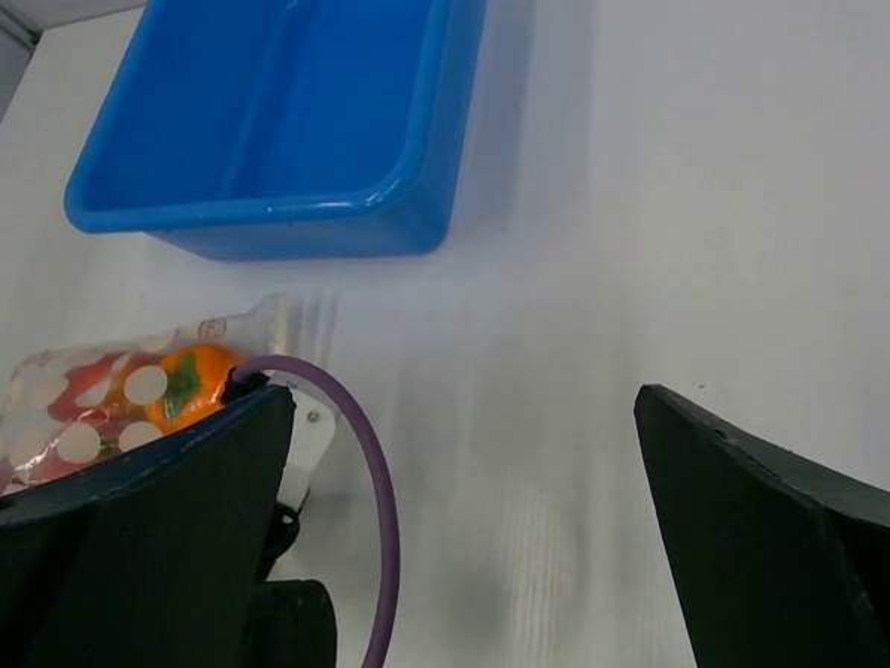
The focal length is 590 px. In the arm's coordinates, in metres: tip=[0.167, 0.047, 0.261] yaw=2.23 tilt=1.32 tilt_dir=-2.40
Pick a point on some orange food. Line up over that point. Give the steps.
Orange food: at (197, 369)
Where the gripper would land: (588, 507)
Gap right in the picture: about -0.260 m
Gap up in the picture: about 0.094 m
Picture right, in the arm's axes = (cos(yaw), sin(yaw)) = (cos(2.23), sin(2.23)) = (-0.612, 0.790)
Picture up, in the arm's axes = (-sin(yaw), cos(yaw)) = (-0.790, -0.612)
Move = gap right * picture right + gap up * picture up = -0.260 * (-0.612, 0.790) + 0.094 * (-0.790, -0.612) = (0.085, -0.263) m
New position = tip + move = (0.167, 0.047) + (0.085, -0.263) = (0.252, -0.216) m
Distance to move = sqrt(0.085^2 + (-0.263)^2) = 0.276 m
Already lined up (within 0.02 m)? 0.276 >= 0.02, so no
